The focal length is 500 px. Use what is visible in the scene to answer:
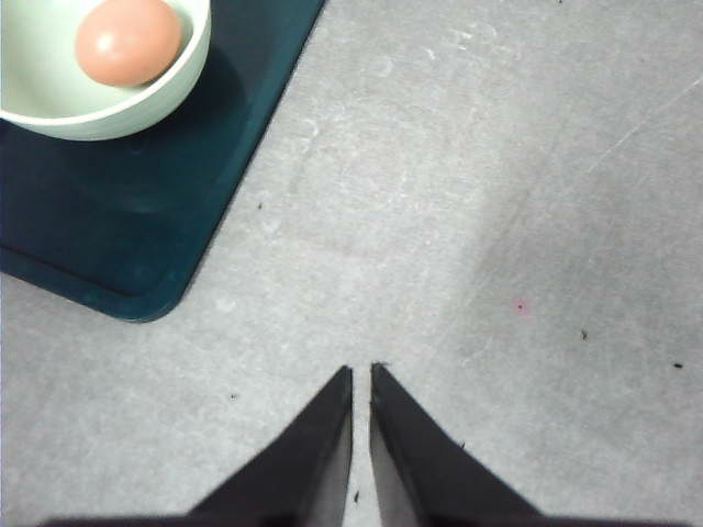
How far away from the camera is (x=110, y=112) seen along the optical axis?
21.8cm

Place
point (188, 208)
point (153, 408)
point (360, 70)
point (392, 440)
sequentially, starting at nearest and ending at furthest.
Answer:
point (392, 440), point (153, 408), point (188, 208), point (360, 70)

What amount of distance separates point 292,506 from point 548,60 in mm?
322

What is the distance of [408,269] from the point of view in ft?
0.921

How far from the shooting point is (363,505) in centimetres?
25.0

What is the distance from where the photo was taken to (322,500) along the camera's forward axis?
0.076 metres

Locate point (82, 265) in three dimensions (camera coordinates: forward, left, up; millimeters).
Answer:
(272, 151, -2)

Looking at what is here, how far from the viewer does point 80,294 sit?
264mm

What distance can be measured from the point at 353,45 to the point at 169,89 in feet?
0.427

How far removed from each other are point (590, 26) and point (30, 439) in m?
0.405

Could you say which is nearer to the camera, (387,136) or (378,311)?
(378,311)

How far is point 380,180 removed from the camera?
293 mm

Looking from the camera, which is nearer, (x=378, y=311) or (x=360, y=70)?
(x=378, y=311)

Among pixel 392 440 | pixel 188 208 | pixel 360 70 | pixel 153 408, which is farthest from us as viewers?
pixel 360 70

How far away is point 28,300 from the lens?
0.880 feet

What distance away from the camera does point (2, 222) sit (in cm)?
27.6

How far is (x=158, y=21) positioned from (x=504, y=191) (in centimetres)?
21.0

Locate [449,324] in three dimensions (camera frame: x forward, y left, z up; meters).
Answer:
(0.274, -0.049, -0.034)

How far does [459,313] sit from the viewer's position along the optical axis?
276 millimetres

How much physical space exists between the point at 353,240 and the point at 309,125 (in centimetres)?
7.7

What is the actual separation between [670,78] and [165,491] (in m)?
0.380

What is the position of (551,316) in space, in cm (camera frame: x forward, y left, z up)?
(27.7, -10.6, -3.0)

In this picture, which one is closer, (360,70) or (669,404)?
(669,404)
